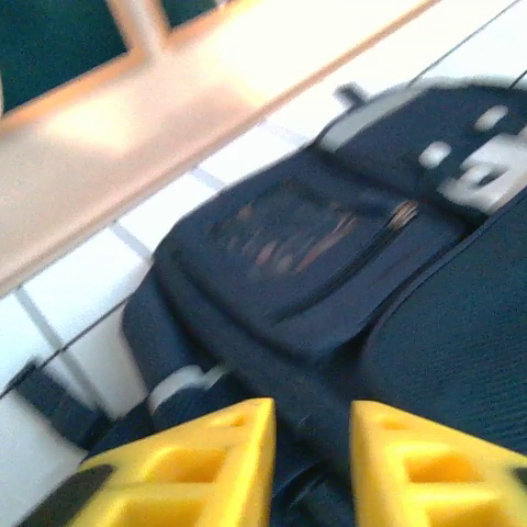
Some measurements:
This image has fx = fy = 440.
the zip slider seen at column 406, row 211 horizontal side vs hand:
Right
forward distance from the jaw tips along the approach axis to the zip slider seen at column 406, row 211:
0.175 metres
